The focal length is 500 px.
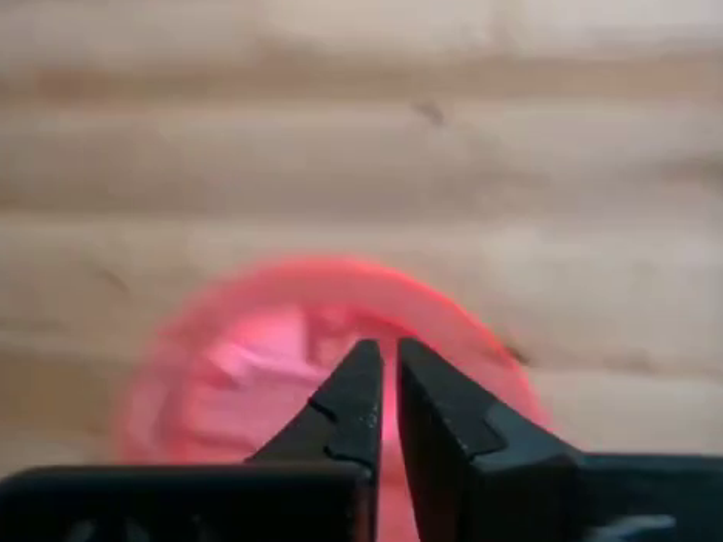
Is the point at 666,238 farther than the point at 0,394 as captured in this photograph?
No

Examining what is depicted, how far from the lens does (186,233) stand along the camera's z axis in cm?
19.0

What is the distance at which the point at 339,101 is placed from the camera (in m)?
0.18

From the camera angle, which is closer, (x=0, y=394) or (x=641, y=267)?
(x=641, y=267)

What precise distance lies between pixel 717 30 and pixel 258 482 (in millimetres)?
202

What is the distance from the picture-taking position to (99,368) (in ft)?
0.65

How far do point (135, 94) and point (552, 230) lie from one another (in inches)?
6.44

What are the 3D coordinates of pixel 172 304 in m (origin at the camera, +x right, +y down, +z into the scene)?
(-0.074, 0.013, 0.192)

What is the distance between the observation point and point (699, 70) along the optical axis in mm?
167

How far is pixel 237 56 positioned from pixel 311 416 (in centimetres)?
15.8

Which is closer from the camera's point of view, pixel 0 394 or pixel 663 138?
pixel 663 138

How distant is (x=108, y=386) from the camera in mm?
197

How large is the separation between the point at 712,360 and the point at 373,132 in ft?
0.46

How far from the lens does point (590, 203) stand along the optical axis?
0.567 ft

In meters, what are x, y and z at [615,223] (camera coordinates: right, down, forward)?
(0.085, -0.016, 0.172)

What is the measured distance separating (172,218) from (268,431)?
90 millimetres

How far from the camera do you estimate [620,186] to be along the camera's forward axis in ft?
0.56

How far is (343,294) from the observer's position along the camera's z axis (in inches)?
7.25

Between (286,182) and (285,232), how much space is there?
0.02 m

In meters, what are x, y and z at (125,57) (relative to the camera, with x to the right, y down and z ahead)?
(-0.092, -0.083, 0.190)

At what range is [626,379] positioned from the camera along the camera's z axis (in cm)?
17.4
